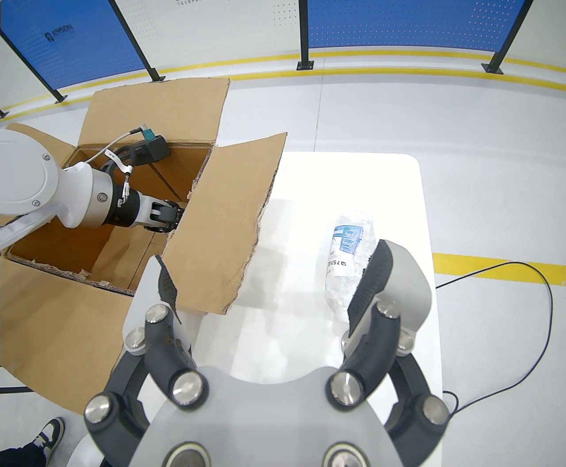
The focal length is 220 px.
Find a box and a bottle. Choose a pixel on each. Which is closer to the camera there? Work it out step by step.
Box: pixel (67, 284), depth ≈ 24.7 cm
Bottle: pixel (352, 245), depth ≈ 34.1 cm
Comparison: 24.7 < 34.1
Closer: box
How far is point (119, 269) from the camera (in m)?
0.434
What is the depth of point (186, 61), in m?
1.959
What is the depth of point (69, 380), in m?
0.199
